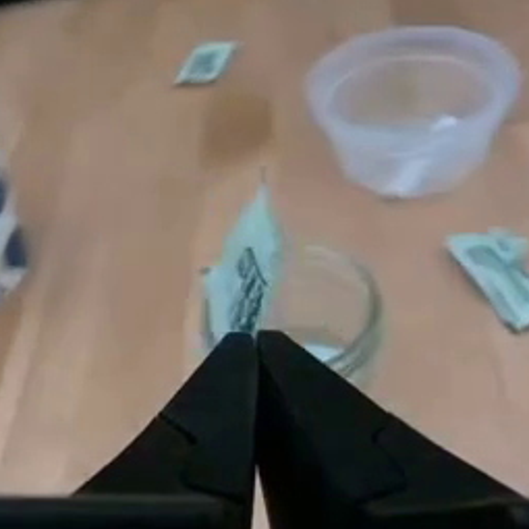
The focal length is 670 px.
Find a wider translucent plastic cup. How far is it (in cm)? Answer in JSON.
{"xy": [411, 88], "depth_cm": 39.8}
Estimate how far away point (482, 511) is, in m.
0.040
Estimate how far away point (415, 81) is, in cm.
39.6
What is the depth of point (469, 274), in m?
0.311
